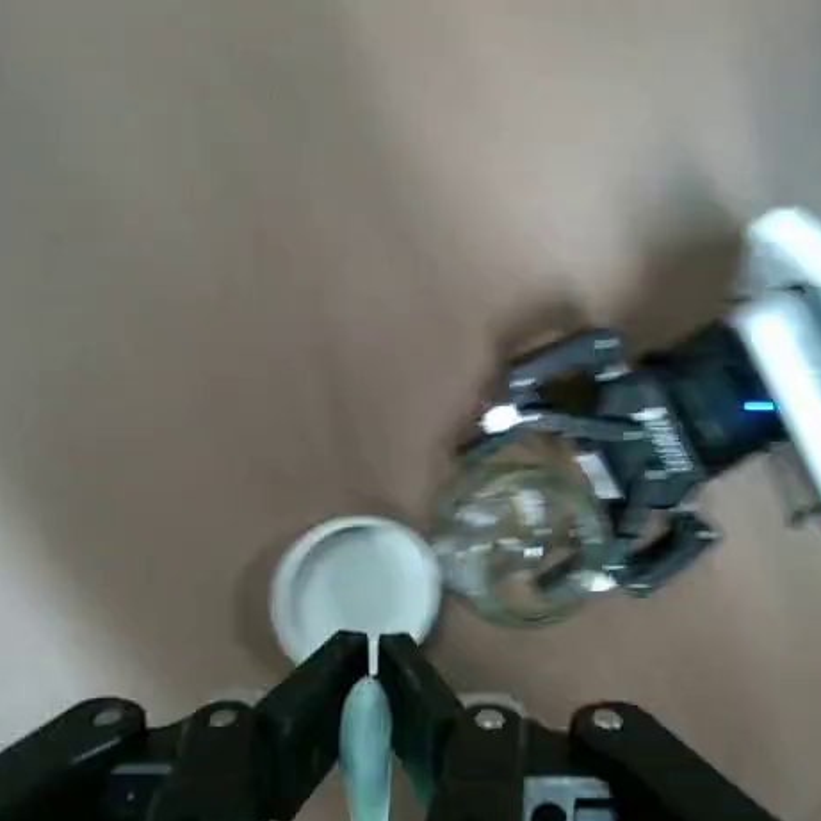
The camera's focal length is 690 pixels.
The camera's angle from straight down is 19°.
